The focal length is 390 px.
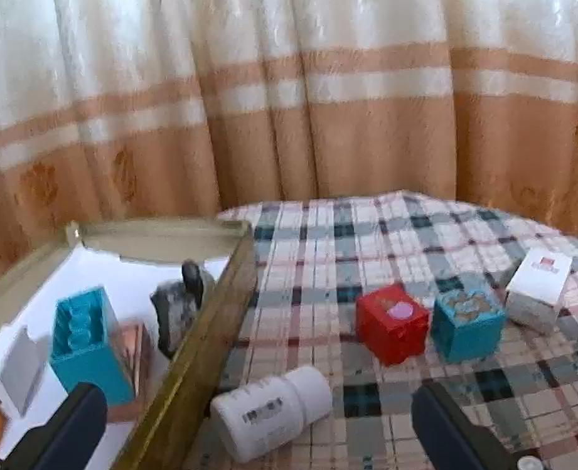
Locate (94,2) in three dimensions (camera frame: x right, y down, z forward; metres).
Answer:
(-0.258, -0.336, 0.414)

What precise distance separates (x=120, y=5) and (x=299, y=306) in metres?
0.510

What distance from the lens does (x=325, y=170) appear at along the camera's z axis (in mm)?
487

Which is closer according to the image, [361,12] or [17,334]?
[17,334]

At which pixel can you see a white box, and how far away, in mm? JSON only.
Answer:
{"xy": [539, 288], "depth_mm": 228}

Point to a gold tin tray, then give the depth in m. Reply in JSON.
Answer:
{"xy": [200, 352], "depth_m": 0.193}

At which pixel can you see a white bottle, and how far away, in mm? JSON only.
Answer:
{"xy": [272, 418], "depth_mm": 160}

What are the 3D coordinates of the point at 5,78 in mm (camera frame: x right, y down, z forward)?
(-437, -266, 449)

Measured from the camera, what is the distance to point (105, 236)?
34.5cm

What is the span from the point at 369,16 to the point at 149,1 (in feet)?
0.949

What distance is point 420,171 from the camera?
18.18 inches

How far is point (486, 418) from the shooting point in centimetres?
17.3

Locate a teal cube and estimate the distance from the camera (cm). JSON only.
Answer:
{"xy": [467, 322], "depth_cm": 20.3}

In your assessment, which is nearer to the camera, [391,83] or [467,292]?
[467,292]

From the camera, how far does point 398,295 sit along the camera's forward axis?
9.30 inches

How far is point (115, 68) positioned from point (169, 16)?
12.9cm

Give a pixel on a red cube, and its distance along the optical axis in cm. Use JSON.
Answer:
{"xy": [391, 322], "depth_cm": 21.2}

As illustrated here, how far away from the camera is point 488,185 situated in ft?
1.611

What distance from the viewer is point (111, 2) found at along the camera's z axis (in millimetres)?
449

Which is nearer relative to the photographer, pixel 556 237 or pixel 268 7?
pixel 556 237

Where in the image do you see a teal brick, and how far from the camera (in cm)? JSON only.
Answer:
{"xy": [87, 346], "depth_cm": 15.8}

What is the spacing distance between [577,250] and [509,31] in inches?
14.47

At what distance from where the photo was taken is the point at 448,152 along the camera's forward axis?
0.442 meters
